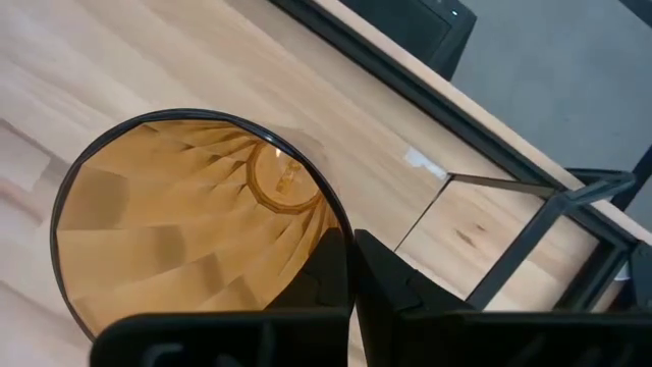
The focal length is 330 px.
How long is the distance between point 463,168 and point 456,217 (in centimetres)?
5.3

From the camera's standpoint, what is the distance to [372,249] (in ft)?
0.290

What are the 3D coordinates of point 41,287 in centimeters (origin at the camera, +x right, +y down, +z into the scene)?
(-29.2, 10.6, 33.8)

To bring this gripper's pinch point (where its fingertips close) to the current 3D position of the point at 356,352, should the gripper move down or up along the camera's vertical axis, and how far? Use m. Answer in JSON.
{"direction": "down", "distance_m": 0.164}

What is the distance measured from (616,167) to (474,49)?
70.4 cm

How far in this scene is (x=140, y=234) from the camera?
5.02 inches

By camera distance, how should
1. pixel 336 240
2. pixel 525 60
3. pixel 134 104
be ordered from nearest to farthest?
pixel 336 240 → pixel 134 104 → pixel 525 60

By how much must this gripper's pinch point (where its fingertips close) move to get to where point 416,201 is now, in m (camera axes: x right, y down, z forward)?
(0.076, -0.004, 0.203)

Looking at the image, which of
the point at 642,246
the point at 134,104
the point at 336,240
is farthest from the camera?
the point at 642,246

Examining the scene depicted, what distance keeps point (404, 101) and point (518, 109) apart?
3.449ft

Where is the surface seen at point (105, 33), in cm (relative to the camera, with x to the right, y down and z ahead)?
(-19.1, -13.3, 28.5)

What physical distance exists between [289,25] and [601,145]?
1379 mm

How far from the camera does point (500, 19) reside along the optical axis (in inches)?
45.14

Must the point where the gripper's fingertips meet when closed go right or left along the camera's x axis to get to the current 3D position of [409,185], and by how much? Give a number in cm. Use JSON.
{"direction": "right", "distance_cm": 6.9}

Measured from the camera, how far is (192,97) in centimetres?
29.4

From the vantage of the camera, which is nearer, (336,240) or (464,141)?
(336,240)

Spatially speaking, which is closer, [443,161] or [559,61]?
[443,161]

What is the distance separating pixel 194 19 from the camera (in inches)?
11.39

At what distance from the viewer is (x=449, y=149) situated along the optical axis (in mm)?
352

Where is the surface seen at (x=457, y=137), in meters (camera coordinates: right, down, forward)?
(0.142, -0.052, 0.352)

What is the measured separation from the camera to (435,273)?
0.361 m

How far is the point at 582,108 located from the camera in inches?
46.99

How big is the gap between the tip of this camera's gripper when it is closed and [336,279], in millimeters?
40

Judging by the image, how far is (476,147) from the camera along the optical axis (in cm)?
35.3

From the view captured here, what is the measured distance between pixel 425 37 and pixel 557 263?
0.523m

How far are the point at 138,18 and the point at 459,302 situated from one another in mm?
337

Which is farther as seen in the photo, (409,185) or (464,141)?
(464,141)
